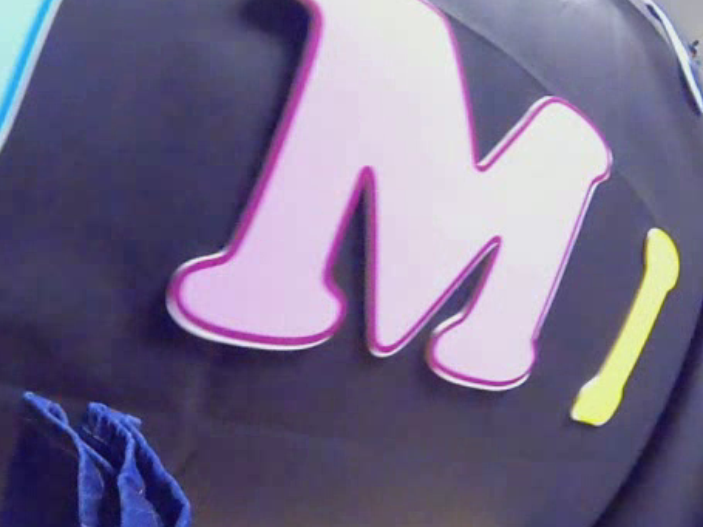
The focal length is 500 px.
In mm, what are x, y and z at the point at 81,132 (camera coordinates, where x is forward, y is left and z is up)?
(224, 130, 86)

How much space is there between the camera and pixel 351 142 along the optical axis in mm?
296

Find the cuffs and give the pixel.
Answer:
[101, 469]

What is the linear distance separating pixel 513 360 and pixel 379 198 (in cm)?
22.1

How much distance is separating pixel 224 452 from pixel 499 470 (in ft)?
1.105

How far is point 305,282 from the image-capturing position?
0.306 m

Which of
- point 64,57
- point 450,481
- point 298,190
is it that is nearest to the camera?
point 64,57

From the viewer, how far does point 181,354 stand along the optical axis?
0.938 ft

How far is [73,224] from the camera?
0.766 ft

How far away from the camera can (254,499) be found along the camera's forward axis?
0.364m

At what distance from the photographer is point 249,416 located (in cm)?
32.6

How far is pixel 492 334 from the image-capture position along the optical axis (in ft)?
1.319

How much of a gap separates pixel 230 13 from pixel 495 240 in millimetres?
250

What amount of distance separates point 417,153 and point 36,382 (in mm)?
296

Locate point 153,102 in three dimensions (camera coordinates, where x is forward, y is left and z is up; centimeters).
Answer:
(23.8, 9.5, 10.2)

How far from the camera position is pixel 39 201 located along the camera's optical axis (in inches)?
8.69

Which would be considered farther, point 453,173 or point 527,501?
point 527,501

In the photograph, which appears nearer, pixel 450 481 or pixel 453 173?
pixel 453 173
